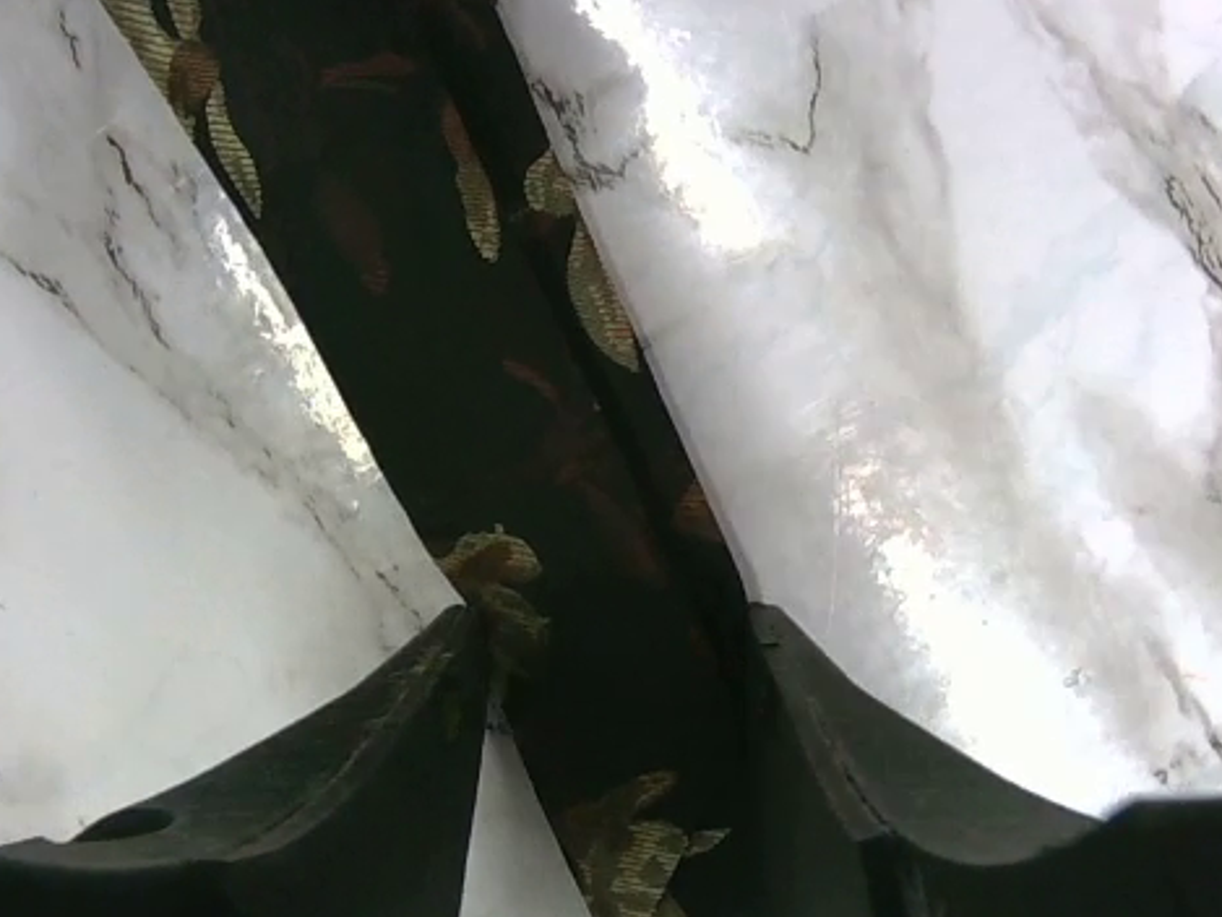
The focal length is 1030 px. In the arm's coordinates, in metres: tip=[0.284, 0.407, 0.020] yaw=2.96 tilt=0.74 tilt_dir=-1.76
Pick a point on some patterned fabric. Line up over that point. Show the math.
Patterned fabric: at (303, 6)
Going straight down, the gripper lands at: (613, 630)
Offset right in the picture: about -0.040 m
Offset up in the picture: about 0.086 m
Picture right, in the arm's axes = (cos(yaw), sin(yaw)) = (cos(2.96), sin(2.96)) = (-0.984, 0.181)
Picture up, in the arm's axes = (-sin(yaw), cos(yaw)) = (-0.181, -0.984)
Move = offset right * picture right + offset up * picture up = -0.040 * (-0.984, 0.181) + 0.086 * (-0.181, -0.984) = (0.024, -0.092) m
Target = tip + move = (0.284, 0.407) + (0.024, -0.092) = (0.308, 0.315) m
Distance to move = sqrt(0.024^2 + (-0.092)^2) = 0.095 m
Lined up already (within 0.02 m)? 0.095 >= 0.02, so no
